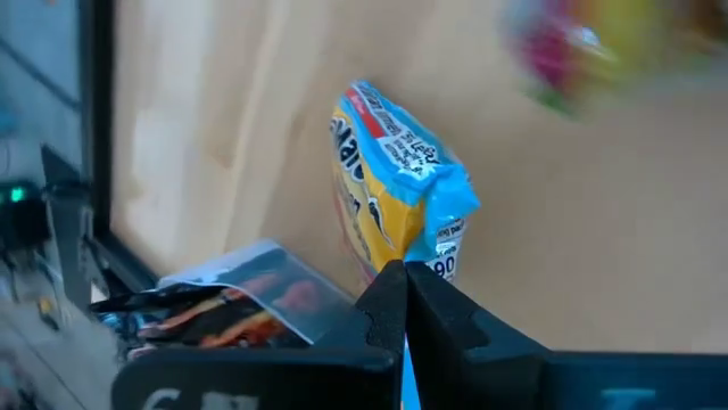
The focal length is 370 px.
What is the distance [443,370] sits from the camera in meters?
0.067

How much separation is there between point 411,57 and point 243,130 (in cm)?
13.8

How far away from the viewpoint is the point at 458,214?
12.2 centimetres

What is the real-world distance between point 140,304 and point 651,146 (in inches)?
11.15

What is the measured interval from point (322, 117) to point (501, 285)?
0.144 meters

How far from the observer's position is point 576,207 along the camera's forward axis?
0.565ft

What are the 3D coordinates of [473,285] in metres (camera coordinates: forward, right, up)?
(0.214, 0.062, -0.044)

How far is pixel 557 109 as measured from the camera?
0.534ft

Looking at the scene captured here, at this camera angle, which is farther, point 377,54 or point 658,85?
point 377,54

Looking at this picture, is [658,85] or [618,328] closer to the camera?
[658,85]

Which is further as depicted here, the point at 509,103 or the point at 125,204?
the point at 125,204

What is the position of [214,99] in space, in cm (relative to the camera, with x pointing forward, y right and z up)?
(27.2, -11.3, 8.1)

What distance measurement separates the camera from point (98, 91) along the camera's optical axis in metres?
0.328

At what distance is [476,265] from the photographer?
209mm

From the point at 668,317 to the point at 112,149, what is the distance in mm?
460

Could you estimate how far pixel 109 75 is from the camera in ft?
1.060

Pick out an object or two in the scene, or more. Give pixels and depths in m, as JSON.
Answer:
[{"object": "yellow-and-blue crinkly packet", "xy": [393, 183], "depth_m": 0.126}]

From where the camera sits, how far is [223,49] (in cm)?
25.0
